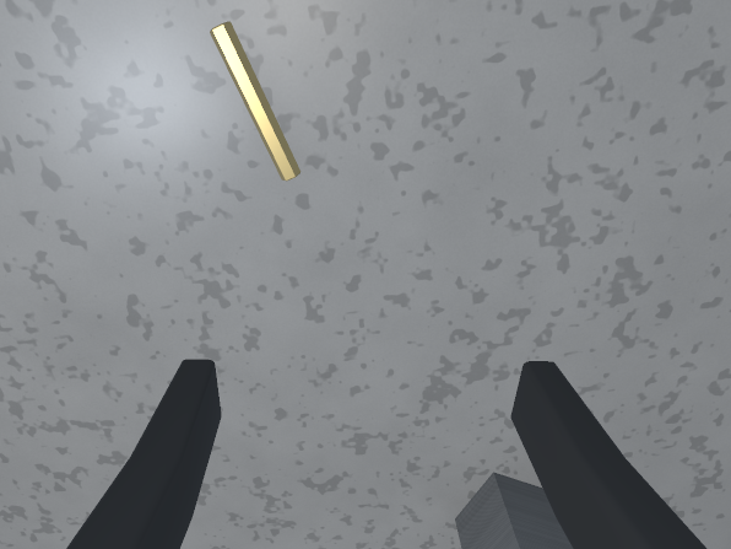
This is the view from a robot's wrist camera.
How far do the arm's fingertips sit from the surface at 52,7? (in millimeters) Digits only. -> 151
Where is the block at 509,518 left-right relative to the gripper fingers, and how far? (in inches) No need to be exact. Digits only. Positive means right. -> 3
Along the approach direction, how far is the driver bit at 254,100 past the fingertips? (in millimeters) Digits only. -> 65
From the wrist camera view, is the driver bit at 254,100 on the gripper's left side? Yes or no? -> Yes
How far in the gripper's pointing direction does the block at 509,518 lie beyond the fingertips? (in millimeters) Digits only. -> 44
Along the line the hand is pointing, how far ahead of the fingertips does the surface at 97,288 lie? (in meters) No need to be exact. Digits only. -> 0.07
